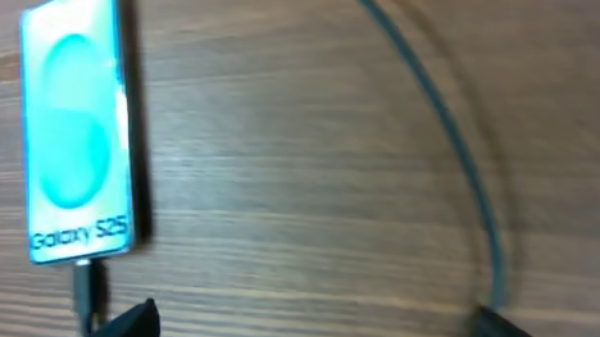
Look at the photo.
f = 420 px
point x=440, y=119 distance from viewpoint: 16 cm.
point x=90, y=322 depth estimate: 21 cm.
sensor-to-point x=49, y=14 distance: 23 cm.
sensor-to-point x=26, y=42 distance: 24 cm.
far object point x=346, y=263 vs point x=67, y=132: Point x=67, y=132.
